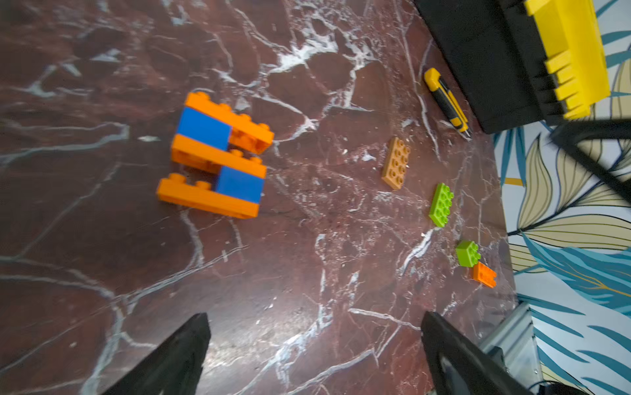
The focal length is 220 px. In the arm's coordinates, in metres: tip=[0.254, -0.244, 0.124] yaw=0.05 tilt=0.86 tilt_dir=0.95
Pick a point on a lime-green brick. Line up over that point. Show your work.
Lime-green brick: pixel (441, 203)
Spot straight below the gripper: (237, 281)
Offset right in the picture ≈ 0.310 m
Offset up in the picture ≈ 0.082 m
Picture right, in the arm's axes = (cos(yaw), sin(yaw)) = (cos(0.05), sin(0.05)) = (0.999, 0.050)
Picture up, in the arm's axes = (-sin(yaw), cos(yaw)) = (-0.050, 0.999)
Move = offset right × picture right + offset up × picture up = 0.310 × (0.999, 0.050) + 0.082 × (-0.050, 0.999) = (0.306, 0.097) m
Goal = tip + move = (0.254, -0.244) + (0.306, 0.097) = (0.560, -0.147) m
Distance to move = √(0.306² + 0.097²) = 0.321 m
Lined up to begin with (within 0.02 m)? 0.321 ≥ 0.02, so no
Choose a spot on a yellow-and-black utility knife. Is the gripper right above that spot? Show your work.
Yellow-and-black utility knife: pixel (434, 81)
Spot straight below the gripper: (237, 281)
Offset right in the picture ≈ 0.313 m
Offset up in the picture ≈ 0.282 m
Picture right, in the arm's axes = (cos(yaw), sin(yaw)) = (cos(0.05), sin(0.05)) = (0.999, 0.050)
Picture up, in the arm's axes = (-sin(yaw), cos(yaw)) = (-0.050, 0.999)
Move = offset right × picture right + offset up × picture up = 0.313 × (0.999, 0.050) + 0.282 × (-0.050, 0.999) = (0.299, 0.297) m
Goal = tip + move = (0.254, -0.244) + (0.299, 0.297) = (0.553, 0.053) m
Distance to move = √(0.299² + 0.297²) = 0.421 m
Lined up (within 0.02 m)? 0.421 ≥ 0.02, so no
